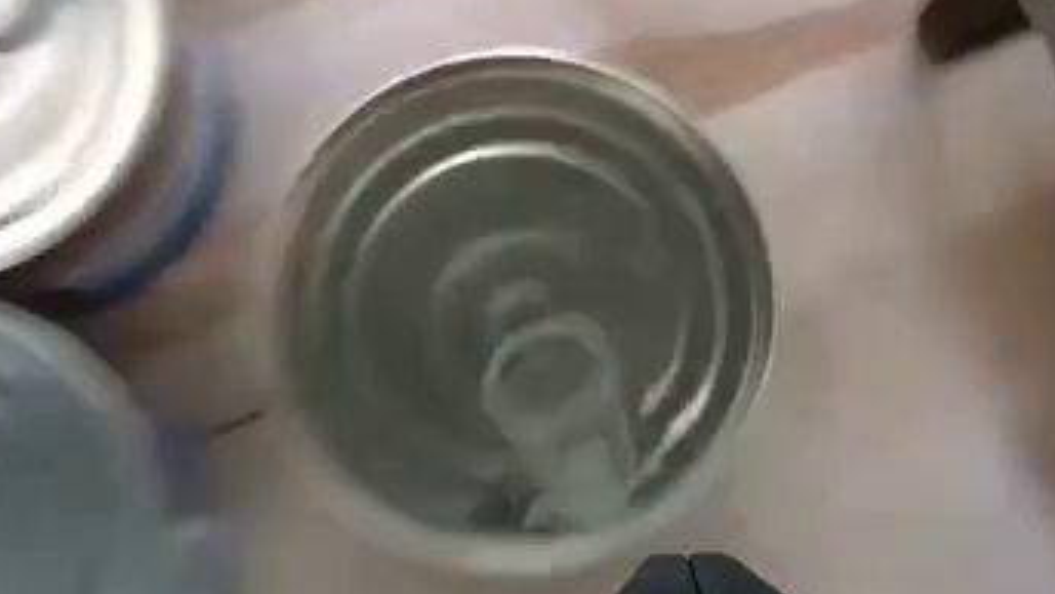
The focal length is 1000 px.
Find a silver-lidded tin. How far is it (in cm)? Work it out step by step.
Position in the image: (527, 306)
Edges: (512, 574), (536, 55)
Span in pixels = √((536 - 512)² + (574 - 55)²) = 520 px
Physical span ≈ 8.2 cm
Depth = focal length · physical span / span in pixels = 1000 · 8.2 / 520 = 15.8 cm
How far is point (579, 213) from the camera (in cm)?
16.0
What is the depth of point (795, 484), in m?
0.200
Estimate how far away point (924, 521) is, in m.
0.201
